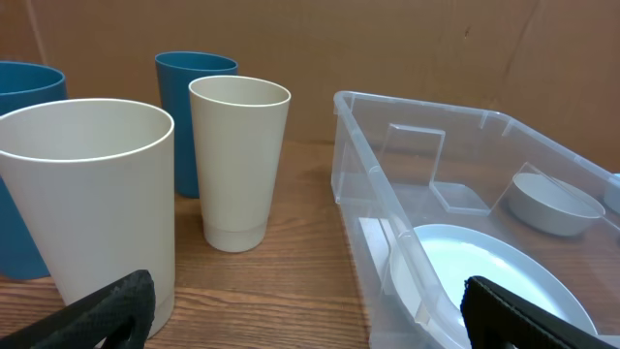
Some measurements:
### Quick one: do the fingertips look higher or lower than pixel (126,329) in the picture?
higher

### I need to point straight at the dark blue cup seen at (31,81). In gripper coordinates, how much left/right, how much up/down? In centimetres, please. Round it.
left 24 and up 3

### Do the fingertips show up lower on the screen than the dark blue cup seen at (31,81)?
yes

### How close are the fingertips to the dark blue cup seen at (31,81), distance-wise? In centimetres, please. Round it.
31

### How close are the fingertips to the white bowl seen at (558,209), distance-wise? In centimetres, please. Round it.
41

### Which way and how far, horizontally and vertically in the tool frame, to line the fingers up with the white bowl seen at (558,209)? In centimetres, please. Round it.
right 30 and down 13

